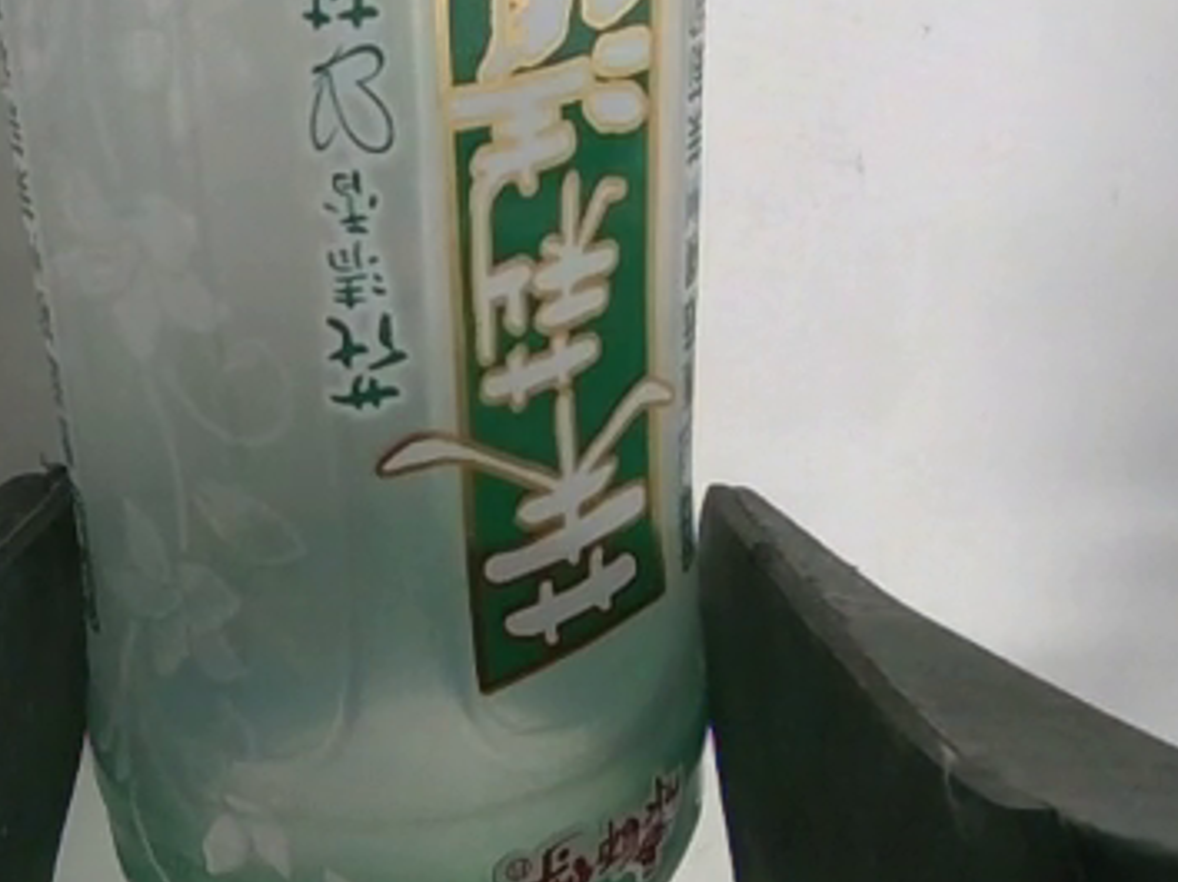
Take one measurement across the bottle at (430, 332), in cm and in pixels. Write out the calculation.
Real span: about 5.2 cm
Opposite edges: (51, 332), (690, 332)
Span in the image = 690 - 51 = 639 px
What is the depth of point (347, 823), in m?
0.119
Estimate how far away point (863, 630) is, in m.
0.100
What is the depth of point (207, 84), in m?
0.099
